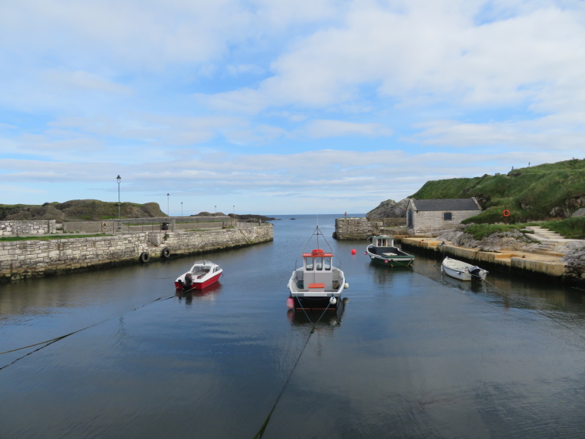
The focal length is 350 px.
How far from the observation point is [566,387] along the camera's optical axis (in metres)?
9.84

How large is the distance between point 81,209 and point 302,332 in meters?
62.4

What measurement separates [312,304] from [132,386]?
29.6 feet

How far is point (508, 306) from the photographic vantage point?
17984mm

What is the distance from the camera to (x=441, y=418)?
8492mm

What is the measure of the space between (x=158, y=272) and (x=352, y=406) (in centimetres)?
2444

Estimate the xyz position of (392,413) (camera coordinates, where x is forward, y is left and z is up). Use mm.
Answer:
(8727, -2491, -4819)

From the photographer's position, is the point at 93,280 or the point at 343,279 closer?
the point at 343,279

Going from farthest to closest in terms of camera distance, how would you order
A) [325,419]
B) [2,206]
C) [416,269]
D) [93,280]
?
[2,206], [416,269], [93,280], [325,419]

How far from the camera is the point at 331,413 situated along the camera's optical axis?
344 inches

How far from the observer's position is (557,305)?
17.7 metres

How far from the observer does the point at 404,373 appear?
10695mm

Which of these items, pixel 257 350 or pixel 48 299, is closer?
pixel 257 350

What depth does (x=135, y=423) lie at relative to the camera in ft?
27.6

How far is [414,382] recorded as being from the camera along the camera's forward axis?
10.2 m

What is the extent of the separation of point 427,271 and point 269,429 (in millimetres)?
24738

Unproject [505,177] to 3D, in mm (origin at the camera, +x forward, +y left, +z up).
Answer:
(65438, -39571, 7800)

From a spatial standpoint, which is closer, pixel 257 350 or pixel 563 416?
pixel 563 416

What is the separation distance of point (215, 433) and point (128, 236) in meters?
29.3

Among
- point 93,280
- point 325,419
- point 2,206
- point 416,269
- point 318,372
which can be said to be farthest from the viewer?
point 2,206

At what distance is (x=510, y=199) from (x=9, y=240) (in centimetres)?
6101

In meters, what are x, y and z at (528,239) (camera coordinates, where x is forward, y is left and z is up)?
(29.23, -19.60, -1.69)

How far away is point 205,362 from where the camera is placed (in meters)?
11.6
